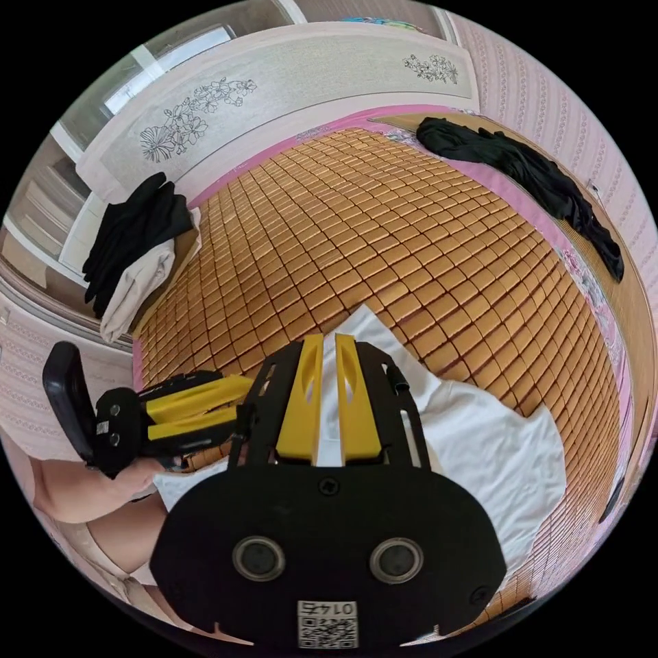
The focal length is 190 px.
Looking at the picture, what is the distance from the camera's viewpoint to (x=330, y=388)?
0.183 meters

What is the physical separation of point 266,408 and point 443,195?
1.222ft

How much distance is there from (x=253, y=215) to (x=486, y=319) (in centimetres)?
41.3

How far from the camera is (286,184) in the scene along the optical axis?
1.077ft

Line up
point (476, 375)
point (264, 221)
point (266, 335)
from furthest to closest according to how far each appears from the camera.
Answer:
point (264, 221) → point (266, 335) → point (476, 375)

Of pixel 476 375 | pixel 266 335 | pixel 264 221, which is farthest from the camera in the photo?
pixel 264 221

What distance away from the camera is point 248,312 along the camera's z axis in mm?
236

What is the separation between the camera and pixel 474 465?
0.124m

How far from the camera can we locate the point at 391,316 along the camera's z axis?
191 mm

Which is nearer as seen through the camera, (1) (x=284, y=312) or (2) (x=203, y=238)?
(1) (x=284, y=312)

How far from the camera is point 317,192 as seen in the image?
29.1 cm

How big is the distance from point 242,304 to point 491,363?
303mm

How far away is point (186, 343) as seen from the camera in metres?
0.247

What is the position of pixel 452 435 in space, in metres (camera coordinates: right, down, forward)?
(0.113, 0.091, 0.141)

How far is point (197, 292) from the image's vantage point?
0.919 ft

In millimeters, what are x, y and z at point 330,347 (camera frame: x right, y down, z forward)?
(1, 11, 197)

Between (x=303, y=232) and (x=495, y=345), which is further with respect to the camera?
(x=303, y=232)

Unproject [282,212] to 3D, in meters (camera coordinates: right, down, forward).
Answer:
(-0.083, -0.216, 0.292)

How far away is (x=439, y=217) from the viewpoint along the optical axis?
0.218m

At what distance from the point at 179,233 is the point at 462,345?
0.453 metres

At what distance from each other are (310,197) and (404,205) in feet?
0.534

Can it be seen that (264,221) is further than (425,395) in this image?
Yes

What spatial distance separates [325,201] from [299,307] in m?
0.201
